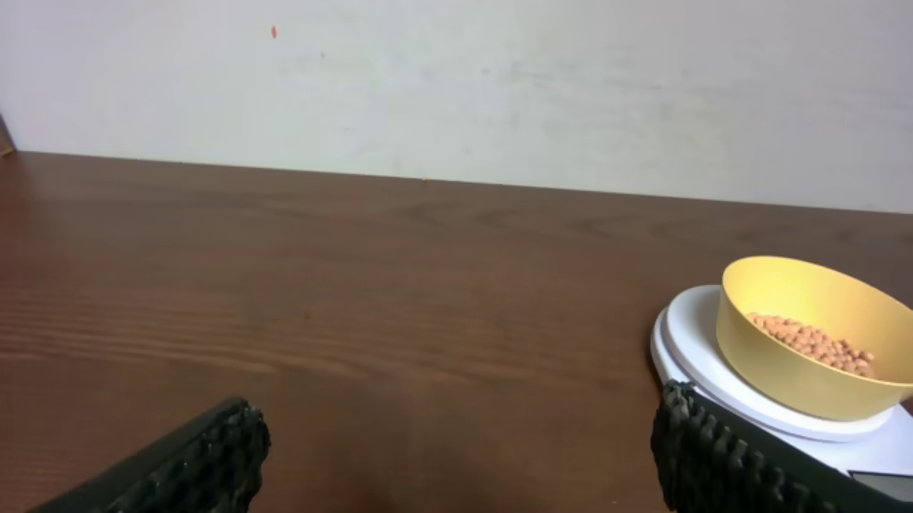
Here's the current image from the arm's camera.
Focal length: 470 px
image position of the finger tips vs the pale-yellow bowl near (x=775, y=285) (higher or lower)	Lower.
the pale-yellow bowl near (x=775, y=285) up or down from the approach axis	Down.
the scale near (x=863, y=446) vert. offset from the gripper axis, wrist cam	14.5 cm down.
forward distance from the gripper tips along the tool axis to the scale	12.2 cm.
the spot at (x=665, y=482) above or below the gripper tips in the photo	Below.
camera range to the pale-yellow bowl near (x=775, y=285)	33.1 cm.
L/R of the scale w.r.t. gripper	Right.
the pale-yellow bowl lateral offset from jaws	22.7 cm to the right.
